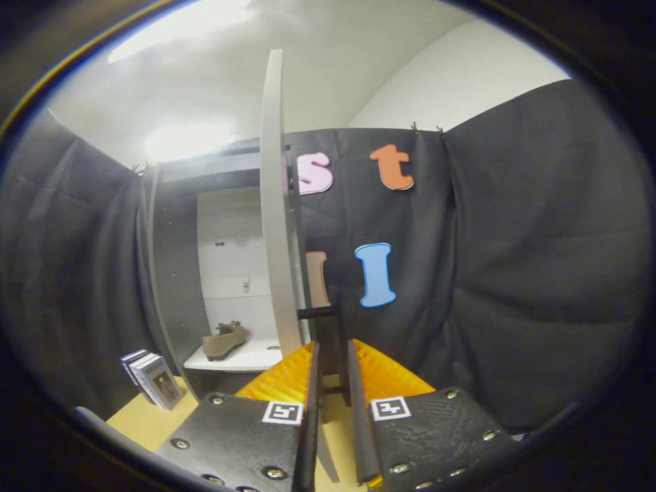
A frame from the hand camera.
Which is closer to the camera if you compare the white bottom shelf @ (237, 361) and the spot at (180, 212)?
white bottom shelf @ (237, 361)
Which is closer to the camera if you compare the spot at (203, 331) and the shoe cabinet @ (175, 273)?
shoe cabinet @ (175, 273)
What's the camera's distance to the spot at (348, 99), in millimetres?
1897
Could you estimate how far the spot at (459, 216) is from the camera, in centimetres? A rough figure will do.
85
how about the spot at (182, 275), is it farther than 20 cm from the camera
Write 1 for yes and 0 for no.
1
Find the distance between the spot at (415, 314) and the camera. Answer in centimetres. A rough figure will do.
86
